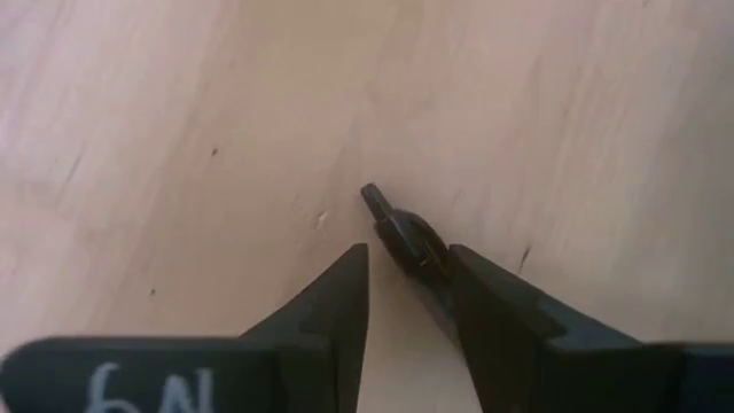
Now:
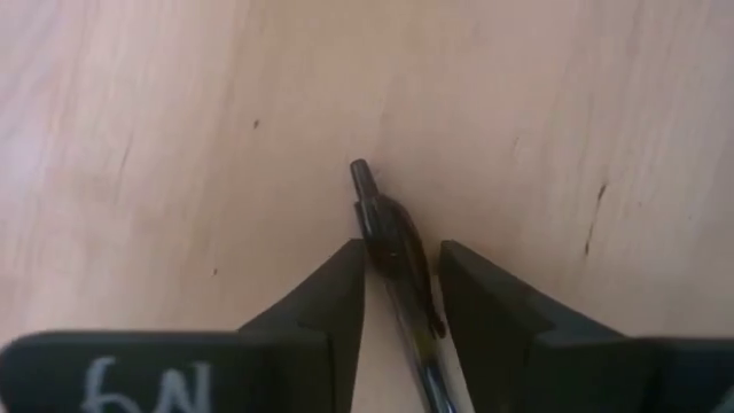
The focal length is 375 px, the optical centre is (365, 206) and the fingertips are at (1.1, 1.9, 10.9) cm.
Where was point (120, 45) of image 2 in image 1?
[87, 57]
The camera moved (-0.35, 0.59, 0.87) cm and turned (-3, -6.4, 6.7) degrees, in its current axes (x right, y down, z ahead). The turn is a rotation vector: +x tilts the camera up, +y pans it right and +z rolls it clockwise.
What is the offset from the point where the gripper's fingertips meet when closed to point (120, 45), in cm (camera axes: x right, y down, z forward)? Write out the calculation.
Match in image 1: (87, 57)
Lens distortion: small
Corrected for the turn = (87, 57) rotated by (3, 6.4, -6.7) degrees = (127, 75)
Disparity in y = 75 - 45 = 30 px
Pixels from centre = 75 - 206 = -131 px
Depth = (focal length * move down - pixels from centre * move ahead) / disparity = (375 * 0.59 - (-131) * 0.87) / 30 = (221.25 - (-113.97)) / 30 = 335.22 / 30 = 11.2 cm
Right of the camera = (x - centre x) * depth / focal length = (120 - 365) * 11.2 / 375 = -7.3 cm
Down from the camera = (y - centre y) * depth / focal length = (45 - 206) * 11.2 / 375 = -4.8 cm
Offset = (right, down, depth) - fingertips = (-7.3, -4.8, 11.2) - (1.1, 1.9, 10.9) = (-8.4, -6.7, 0.3) cm
Would closing now pinch that exact spot? no
